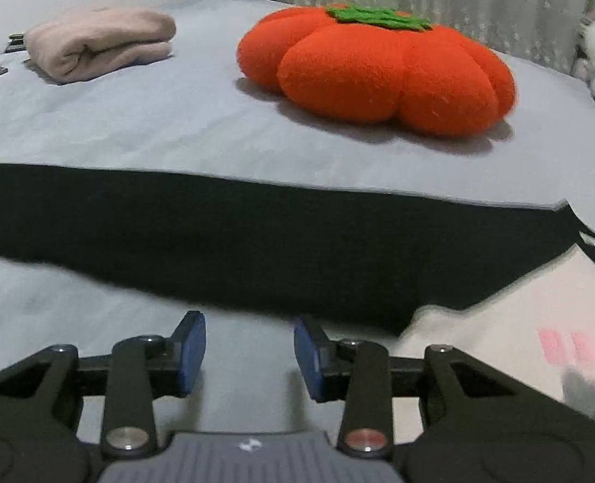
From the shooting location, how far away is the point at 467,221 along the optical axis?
0.954 ft

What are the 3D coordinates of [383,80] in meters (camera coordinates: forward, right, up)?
(0.385, 0.091, 0.161)

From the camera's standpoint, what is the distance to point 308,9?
52.4 cm

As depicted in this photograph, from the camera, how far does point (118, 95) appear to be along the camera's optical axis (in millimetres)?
458

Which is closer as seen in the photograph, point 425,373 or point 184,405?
point 425,373

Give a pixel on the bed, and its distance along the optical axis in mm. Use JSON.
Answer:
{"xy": [134, 123], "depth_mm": 391}

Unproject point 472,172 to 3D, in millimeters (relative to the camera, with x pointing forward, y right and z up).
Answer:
(372, 174, 65)

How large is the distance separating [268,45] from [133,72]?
0.24m

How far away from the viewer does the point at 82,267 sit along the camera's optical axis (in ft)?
0.71

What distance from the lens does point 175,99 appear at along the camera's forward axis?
45.5 centimetres

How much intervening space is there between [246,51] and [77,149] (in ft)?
0.82

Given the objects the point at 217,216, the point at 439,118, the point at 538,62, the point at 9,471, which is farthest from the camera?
the point at 538,62

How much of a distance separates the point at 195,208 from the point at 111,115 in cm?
22.8

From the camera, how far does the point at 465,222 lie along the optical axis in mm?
289

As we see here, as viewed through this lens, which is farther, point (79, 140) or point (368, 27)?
point (368, 27)

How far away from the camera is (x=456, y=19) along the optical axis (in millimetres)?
1917

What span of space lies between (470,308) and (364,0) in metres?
2.39

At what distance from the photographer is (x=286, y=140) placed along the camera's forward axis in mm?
382
